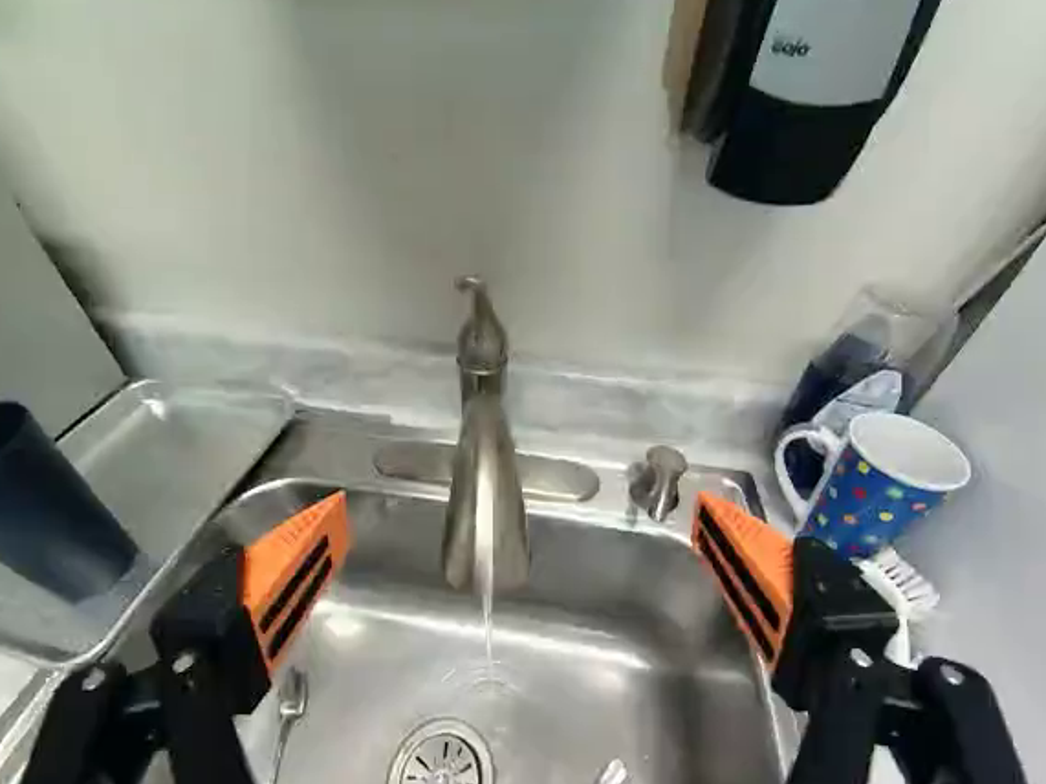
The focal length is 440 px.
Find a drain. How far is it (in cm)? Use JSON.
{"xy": [442, 779], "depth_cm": 45.5}
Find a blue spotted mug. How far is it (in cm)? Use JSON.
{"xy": [869, 495], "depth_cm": 35.7}
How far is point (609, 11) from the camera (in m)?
0.315
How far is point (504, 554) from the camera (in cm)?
23.3
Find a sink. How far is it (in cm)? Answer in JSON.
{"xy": [647, 651], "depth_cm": 51.8}
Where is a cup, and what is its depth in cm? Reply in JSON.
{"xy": [32, 502], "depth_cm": 31.0}
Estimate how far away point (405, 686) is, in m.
0.515
